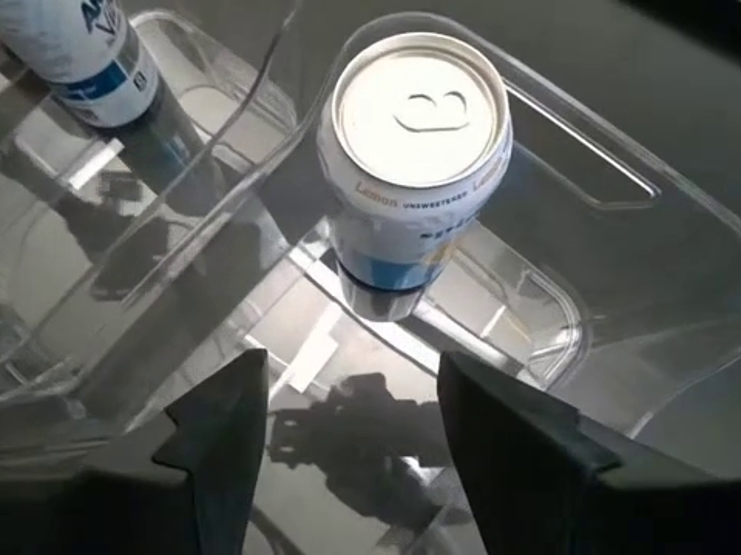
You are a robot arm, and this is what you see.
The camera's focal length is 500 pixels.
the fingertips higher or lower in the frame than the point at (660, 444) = higher
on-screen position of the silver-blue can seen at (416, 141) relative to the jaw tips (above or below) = above
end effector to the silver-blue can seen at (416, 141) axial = 6.7 centimeters
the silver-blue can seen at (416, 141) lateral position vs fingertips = right by 2.3 centimeters
